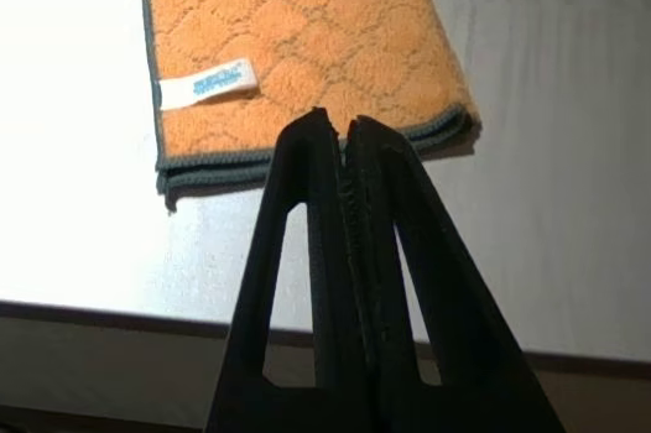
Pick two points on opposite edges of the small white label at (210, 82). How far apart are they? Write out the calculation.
Actual size ≈ 4.8 cm
Edge pixels: (160, 95), (254, 72)
Apparent size = sqrt((254 - 160)^2 + (95 - 72)^2) = 97 px
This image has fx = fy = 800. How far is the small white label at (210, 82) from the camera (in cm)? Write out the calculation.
Distance from the camera = focal length * actual size / apparent size = 800 * 4.8 / 97 = 39.6 cm
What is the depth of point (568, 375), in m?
0.337
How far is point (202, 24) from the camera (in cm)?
41.9
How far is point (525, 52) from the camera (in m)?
0.414
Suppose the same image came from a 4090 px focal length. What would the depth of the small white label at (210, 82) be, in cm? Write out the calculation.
Distance from the camera = focal length * actual size / apparent size = 4090 * 4.8 / 97 = 202.4 cm
